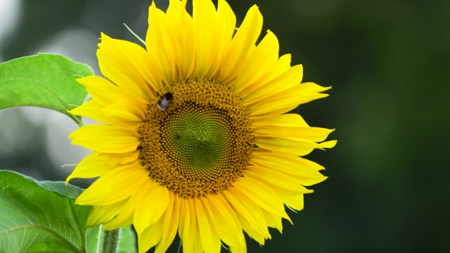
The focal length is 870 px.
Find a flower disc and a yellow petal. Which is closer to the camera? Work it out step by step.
Flower disc: at (197, 139), depth ≈ 78.6 cm
Yellow petal: at (160, 44), depth ≈ 71.1 cm
Compare the depths: 71.1 < 78.6
Closer to the camera: yellow petal
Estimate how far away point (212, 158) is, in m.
0.806
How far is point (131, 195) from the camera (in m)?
0.703
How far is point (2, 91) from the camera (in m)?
0.720
